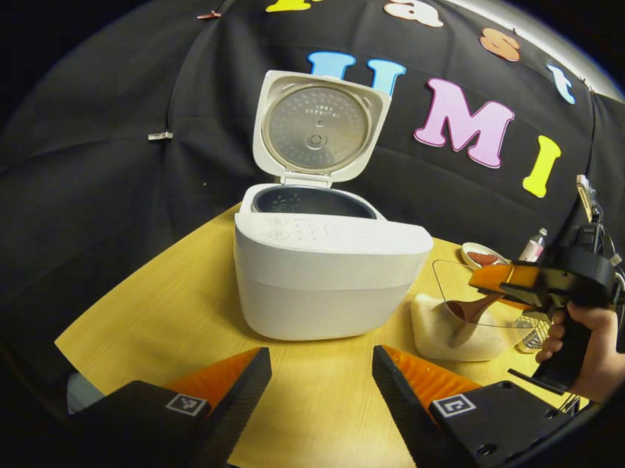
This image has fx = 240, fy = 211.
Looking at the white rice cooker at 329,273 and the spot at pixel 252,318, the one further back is the spot at pixel 252,318.
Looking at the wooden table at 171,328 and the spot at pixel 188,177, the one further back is the spot at pixel 188,177.
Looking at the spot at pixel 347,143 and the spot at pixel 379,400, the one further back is the spot at pixel 347,143.
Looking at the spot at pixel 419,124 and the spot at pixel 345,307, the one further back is the spot at pixel 419,124.
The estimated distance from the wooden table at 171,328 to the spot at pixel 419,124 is 880 mm.
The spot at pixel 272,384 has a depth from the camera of 227 mm.
